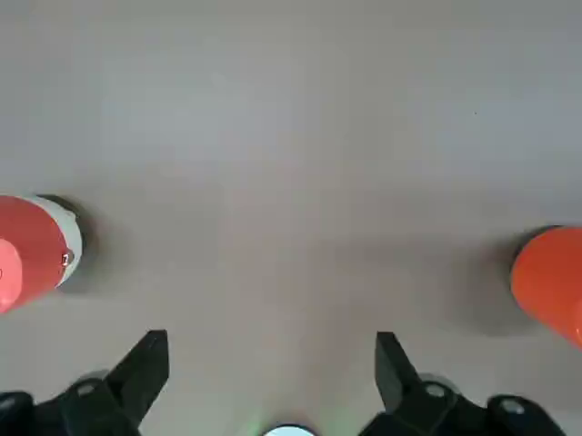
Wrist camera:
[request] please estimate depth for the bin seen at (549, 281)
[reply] Estimated at 54.6 centimeters.
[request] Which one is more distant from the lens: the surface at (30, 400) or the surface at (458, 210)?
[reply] That's the surface at (458, 210).
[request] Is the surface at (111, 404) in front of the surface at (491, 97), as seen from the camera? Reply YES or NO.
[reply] YES.
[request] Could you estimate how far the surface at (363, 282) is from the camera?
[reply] Roughly 65.9 centimeters from the viewpoint.
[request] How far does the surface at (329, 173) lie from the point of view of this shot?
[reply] Around 62.6 centimeters.
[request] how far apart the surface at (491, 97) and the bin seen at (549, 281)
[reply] The distance is about 31.4 centimeters.
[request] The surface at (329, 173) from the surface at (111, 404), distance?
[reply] About 56.4 centimeters.
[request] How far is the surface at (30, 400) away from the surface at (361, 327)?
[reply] I'd say 62.7 centimeters.
